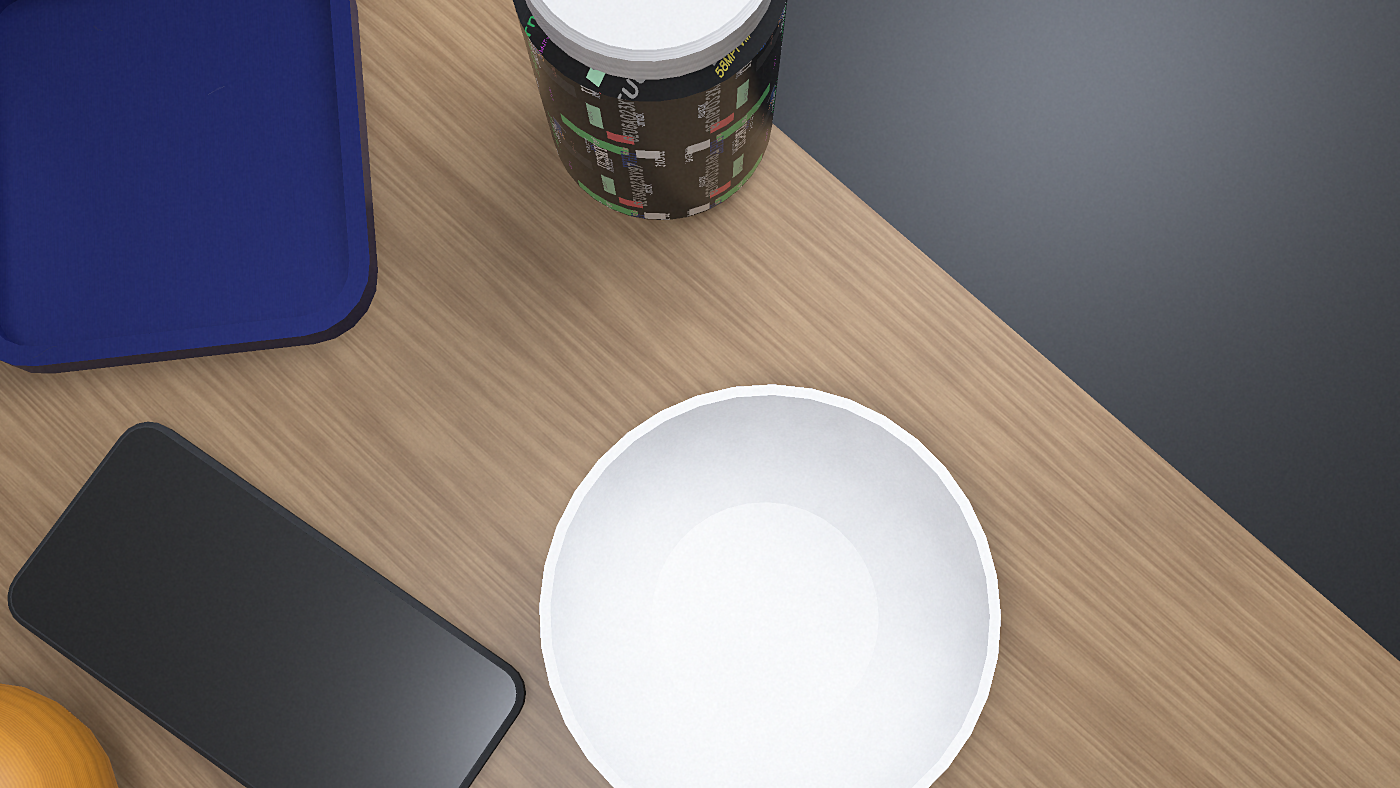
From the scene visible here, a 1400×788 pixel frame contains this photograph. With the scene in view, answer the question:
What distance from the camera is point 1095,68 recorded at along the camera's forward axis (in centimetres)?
47.6

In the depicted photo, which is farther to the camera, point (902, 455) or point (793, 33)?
point (793, 33)

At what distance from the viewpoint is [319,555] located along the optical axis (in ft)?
1.44

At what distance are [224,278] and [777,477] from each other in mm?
181

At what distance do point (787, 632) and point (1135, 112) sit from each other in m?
0.20

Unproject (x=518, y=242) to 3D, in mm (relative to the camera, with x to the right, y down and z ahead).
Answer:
(-57, -47, 465)

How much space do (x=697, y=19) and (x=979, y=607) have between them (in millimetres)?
178

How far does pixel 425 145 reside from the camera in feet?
1.54

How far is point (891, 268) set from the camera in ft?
1.52

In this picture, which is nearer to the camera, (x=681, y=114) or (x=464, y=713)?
(x=681, y=114)

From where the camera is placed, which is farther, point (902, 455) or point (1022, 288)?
point (1022, 288)

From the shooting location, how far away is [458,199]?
18.39 inches

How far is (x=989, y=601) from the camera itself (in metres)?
0.41

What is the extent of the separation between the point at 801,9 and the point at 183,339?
219 millimetres

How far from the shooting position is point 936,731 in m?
0.41

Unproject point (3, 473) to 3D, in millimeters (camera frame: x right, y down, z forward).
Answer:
(-212, 24, 452)

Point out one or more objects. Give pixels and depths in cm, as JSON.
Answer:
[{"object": "phone", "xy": [257, 631], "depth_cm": 43.5}]

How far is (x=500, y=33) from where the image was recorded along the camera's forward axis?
477 mm
